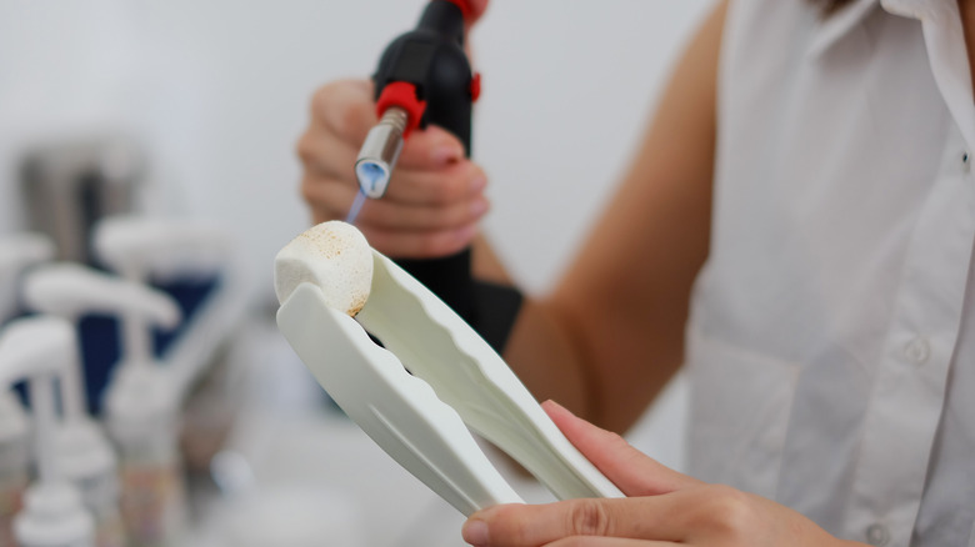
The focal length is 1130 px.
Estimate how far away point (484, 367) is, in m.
0.402
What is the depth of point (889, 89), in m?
0.523
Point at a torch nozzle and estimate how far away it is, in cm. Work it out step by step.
Location: (380, 152)
Edge pixels: (366, 195), (398, 108)
Span in pixels = √((398 − 366)² + (195 − 108)²) = 93 px
Real span ≈ 3.4 cm
Distance = focal length × real span ÷ span in pixels = 1130 × 3.4 ÷ 93 = 41.3 cm
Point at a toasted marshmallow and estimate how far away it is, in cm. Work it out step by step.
Location: (328, 265)
Edge pixels: (275, 259), (371, 271)
Span in pixels = √((371 − 275)² + (271 − 259)²) = 97 px
Real span ≈ 3.2 cm
Distance = focal length × real span ÷ span in pixels = 1130 × 3.2 ÷ 97 = 37.3 cm
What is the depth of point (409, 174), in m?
0.456
